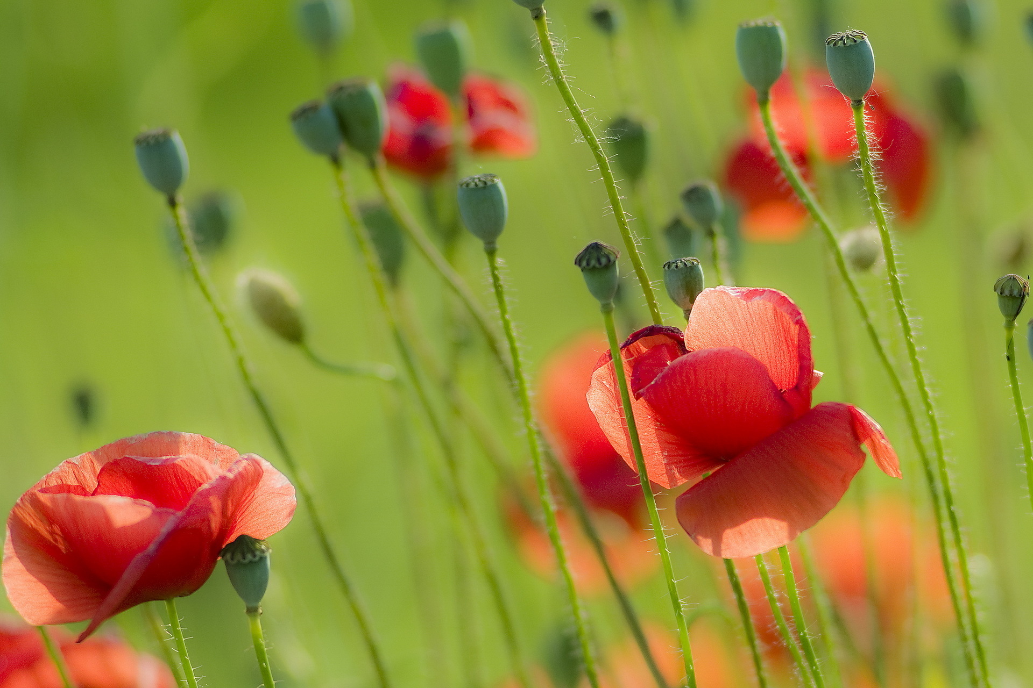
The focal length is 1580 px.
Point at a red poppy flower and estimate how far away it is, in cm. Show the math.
Pixel: (736, 420)
Opposite edges: (646, 327), (826, 513)
Span in the image = √((826 − 646)² + (513 − 327)²) = 259 px
Physical span ≈ 5.4 cm
Depth = focal length × physical span / span in the image = 1580 × 5.4 / 259 = 32.9 cm
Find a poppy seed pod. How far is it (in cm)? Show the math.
Pixel: (248, 570)
Opposite edges: (242, 535), (254, 611)
Span in the image = √((254 − 242)² + (611 − 535)²) = 77 px
Physical span ≈ 1.6 cm
Depth = focal length × physical span / span in the image = 1580 × 1.6 / 77 = 32.8 cm
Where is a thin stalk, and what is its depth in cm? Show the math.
Pixel: (599, 162)
Opposite edges: (534, 11), (661, 323)
Span in the image = √((661 − 534)² + (323 − 11)²) = 337 px
Physical span ≈ 7.2 cm
Depth = focal length × physical span / span in the image = 1580 × 7.2 / 337 = 33.8 cm
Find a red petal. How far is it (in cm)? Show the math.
Pixel: (776, 486)
Opposite edges: (693, 539), (854, 430)
Span in the image = √((854 − 693)² + (539 − 430)²) = 194 px
Physical span ≈ 4.0 cm
Depth = focal length × physical span / span in the image = 1580 × 4.0 / 194 = 32.6 cm
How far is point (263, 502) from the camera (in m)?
0.348
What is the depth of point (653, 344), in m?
0.343
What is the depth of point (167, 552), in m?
0.328
